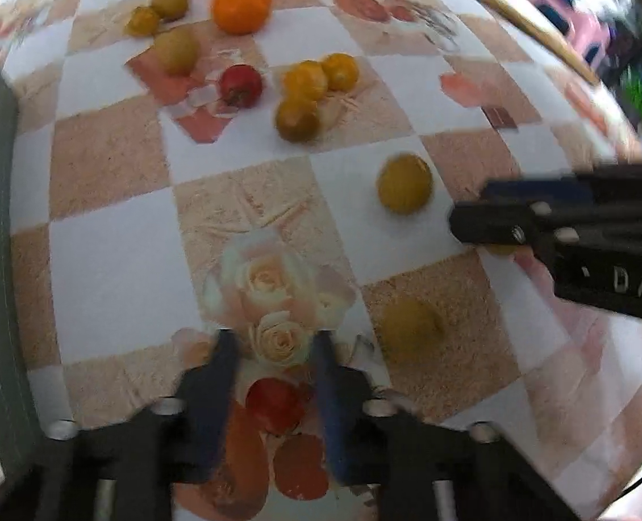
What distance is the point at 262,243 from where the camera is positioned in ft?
0.46

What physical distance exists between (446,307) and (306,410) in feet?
0.24

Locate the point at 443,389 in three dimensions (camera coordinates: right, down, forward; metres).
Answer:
(0.053, 0.054, 0.134)

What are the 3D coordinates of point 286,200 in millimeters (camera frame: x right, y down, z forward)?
(-15, -26, 150)

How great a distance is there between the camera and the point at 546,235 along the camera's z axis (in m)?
0.10

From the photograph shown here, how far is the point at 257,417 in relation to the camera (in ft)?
0.35

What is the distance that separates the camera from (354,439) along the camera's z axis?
0.07 metres

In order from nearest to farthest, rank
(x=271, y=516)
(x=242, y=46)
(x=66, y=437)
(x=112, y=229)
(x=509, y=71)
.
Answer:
(x=66, y=437), (x=271, y=516), (x=112, y=229), (x=242, y=46), (x=509, y=71)

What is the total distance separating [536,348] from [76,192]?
0.773 ft

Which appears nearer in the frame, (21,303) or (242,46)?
(21,303)

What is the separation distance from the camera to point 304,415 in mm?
121

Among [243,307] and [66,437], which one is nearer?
[66,437]

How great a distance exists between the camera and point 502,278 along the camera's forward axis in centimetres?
15.7

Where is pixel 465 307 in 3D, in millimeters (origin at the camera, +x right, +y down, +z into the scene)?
(65, 21, 148)

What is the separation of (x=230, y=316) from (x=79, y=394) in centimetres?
7.2

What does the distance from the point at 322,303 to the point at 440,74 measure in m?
0.17

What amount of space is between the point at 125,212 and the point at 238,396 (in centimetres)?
9.2

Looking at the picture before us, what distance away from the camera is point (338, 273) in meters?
0.14

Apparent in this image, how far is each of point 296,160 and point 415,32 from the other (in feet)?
0.53

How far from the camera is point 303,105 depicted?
0.482 ft

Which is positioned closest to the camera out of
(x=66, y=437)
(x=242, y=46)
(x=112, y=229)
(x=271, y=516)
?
(x=66, y=437)

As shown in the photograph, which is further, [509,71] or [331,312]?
[509,71]

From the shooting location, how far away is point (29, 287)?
0.12 metres
